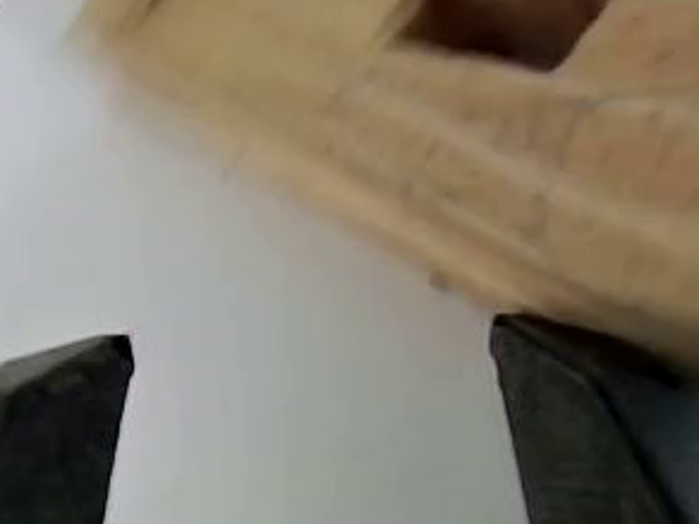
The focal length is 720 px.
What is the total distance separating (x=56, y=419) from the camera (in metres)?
0.07

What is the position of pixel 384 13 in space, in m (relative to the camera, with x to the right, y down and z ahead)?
(0.005, -0.042, 0.127)

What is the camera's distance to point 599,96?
0.10 m

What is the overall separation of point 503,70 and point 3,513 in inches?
3.27

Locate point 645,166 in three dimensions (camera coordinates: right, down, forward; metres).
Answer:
(0.033, -0.010, 0.087)

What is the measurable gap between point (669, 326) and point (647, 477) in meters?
0.02

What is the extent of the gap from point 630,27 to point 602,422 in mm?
57

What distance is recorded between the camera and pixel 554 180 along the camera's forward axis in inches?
3.59

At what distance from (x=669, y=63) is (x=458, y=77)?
27mm

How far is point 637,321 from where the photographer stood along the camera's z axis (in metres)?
0.08

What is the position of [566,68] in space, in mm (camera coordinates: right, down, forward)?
(28, -25, 102)

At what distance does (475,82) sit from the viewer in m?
0.10

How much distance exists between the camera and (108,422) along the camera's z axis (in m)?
0.09

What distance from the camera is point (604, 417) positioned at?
66 millimetres

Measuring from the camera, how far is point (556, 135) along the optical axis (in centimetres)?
9.4

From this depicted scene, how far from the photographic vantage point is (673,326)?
0.07 meters
